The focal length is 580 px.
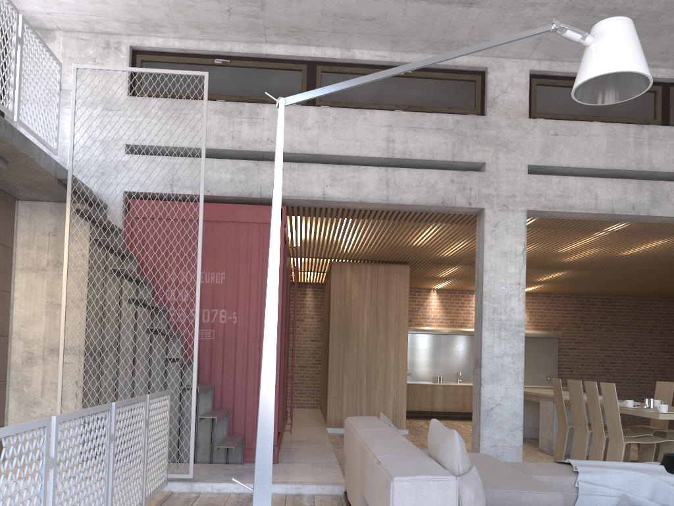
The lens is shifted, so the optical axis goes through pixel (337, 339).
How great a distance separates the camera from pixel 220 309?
6912 mm

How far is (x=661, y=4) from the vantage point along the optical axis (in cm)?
597

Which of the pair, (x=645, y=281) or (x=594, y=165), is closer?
(x=594, y=165)

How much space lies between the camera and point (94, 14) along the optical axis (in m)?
6.45

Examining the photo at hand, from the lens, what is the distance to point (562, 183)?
7094 mm

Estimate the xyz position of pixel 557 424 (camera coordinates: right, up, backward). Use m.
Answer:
(3.36, -1.29, -8.78)

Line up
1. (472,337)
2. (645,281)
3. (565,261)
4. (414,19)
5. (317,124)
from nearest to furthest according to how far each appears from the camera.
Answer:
(414,19)
(317,124)
(565,261)
(645,281)
(472,337)

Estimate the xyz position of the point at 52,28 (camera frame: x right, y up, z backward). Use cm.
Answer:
(-334, 364, -676)

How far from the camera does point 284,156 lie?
705 centimetres

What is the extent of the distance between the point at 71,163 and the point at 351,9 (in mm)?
3360

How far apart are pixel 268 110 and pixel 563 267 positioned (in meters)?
6.83

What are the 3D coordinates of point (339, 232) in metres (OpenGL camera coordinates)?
(0.03, 1.60, -8.64)

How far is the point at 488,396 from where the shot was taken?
695cm

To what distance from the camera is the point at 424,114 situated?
23.0 ft

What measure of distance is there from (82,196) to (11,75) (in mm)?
1668

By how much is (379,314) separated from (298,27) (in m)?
5.40

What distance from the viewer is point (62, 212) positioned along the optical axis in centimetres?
672

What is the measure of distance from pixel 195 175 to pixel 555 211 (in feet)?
14.4

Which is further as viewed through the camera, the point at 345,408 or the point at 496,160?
the point at 345,408

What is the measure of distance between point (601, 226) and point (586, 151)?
3.80 ft

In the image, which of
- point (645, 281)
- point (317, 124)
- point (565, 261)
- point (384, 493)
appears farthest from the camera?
point (645, 281)

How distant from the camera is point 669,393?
26.7ft

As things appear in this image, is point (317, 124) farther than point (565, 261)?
No
